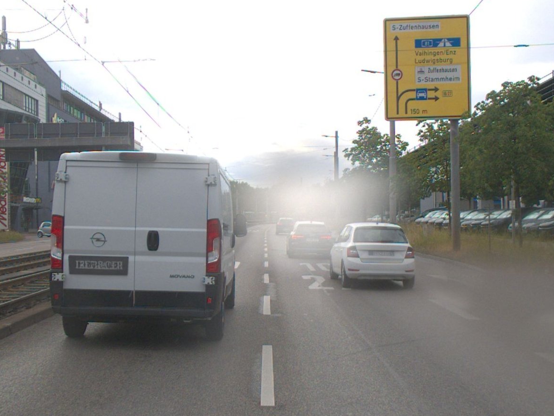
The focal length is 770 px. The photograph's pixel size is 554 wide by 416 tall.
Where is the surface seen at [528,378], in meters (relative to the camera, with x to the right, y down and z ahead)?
(2.46, 1.59, 7.57)

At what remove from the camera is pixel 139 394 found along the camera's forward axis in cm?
792

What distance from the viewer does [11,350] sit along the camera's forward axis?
27.7 feet

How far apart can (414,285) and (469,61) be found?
15070 millimetres

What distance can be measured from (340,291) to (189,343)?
782 centimetres

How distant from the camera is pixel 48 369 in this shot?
7.51 metres

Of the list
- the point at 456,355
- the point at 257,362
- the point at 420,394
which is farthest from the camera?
the point at 456,355

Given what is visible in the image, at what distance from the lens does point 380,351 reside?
888 cm

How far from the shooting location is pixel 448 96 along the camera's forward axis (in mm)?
29590

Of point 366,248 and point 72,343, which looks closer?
point 72,343

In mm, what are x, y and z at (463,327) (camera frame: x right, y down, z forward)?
(2663, 1630, 10994)

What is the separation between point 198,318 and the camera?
8.11 metres

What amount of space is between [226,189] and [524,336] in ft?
14.4

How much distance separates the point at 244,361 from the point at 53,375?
6.49ft

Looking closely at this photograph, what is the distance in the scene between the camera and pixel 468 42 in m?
29.5

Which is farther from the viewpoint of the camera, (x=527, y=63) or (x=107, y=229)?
(x=527, y=63)

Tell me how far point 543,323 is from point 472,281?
7328 millimetres

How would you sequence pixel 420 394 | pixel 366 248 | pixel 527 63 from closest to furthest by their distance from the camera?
pixel 420 394, pixel 366 248, pixel 527 63

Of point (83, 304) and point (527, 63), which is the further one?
point (527, 63)

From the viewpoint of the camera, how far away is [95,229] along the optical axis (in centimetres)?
817

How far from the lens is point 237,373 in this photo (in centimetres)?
768

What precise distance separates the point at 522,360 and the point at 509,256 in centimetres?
1580

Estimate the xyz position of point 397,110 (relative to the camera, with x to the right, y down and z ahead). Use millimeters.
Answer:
(4616, -3564, 29716)
